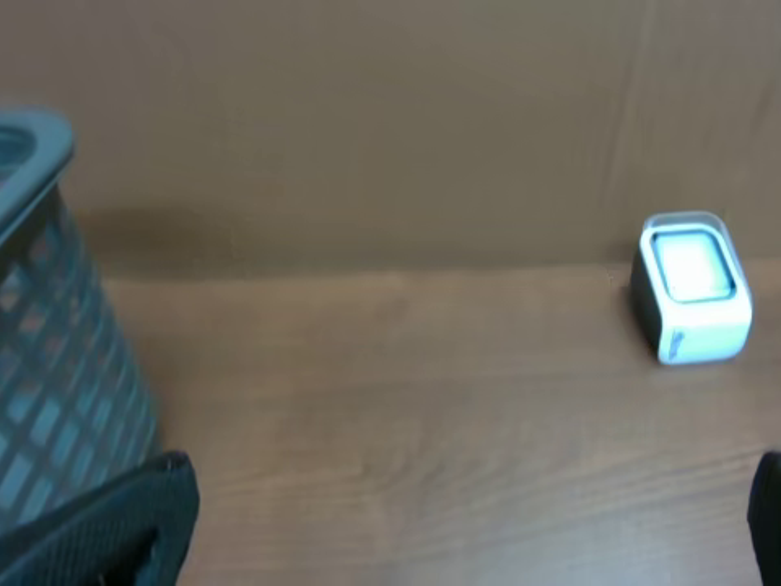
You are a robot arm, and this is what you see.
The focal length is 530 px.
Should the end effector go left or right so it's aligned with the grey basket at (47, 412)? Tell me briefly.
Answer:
Looks like left.
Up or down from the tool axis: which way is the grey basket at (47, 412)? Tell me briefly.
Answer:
It's down.
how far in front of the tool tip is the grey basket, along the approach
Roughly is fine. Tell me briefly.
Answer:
166 mm forward.
